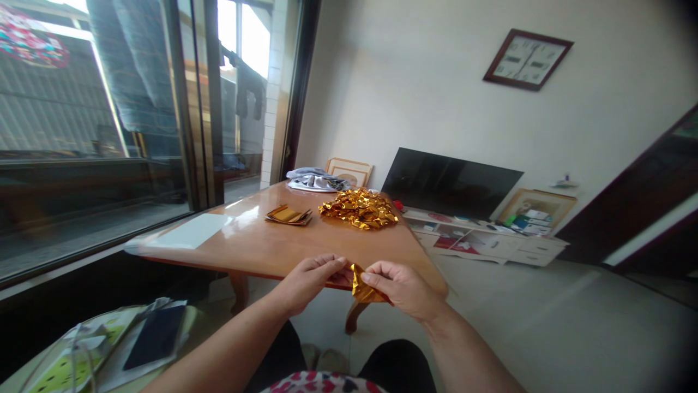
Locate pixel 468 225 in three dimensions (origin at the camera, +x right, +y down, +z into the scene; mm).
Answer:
(1243, 331, 1834)

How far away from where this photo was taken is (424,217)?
1796mm

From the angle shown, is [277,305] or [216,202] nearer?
[277,305]

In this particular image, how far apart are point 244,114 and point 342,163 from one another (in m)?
1.610

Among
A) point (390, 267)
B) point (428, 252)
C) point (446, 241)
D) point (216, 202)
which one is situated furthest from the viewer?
point (446, 241)

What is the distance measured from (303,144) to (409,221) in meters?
1.566

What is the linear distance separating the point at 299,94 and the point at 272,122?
0.367 m

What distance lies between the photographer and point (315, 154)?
1.890 meters

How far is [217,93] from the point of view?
698 mm

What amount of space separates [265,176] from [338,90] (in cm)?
127.2

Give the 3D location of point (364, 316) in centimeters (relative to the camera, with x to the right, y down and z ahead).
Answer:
(11.2, 126.5, 144.2)

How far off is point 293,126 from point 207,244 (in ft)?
4.742

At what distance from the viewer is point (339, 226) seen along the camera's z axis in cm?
71.1

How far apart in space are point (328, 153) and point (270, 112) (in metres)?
0.696

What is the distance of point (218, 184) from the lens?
90.0 cm

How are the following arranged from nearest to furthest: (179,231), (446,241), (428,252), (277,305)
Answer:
(277,305)
(179,231)
(428,252)
(446,241)

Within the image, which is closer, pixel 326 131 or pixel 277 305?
pixel 277 305

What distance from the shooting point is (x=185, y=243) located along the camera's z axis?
1.454ft

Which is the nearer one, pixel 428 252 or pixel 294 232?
pixel 294 232

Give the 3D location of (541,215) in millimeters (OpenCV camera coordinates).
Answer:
(2192, 217, 2010)

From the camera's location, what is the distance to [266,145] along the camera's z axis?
162.2cm

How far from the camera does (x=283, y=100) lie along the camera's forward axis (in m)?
1.377

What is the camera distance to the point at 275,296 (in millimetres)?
238
